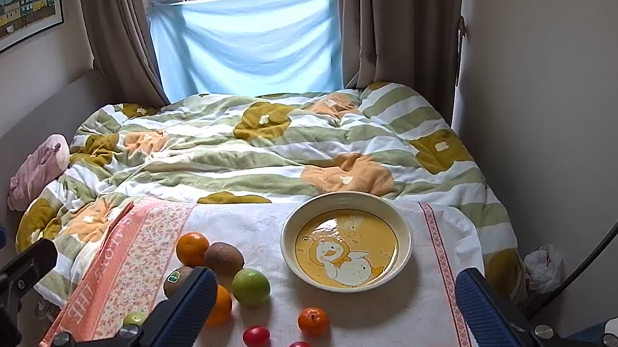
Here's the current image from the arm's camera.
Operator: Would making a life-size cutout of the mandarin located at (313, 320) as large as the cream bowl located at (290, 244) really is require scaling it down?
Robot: No
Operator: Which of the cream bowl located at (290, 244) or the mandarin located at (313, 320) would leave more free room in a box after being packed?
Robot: The mandarin
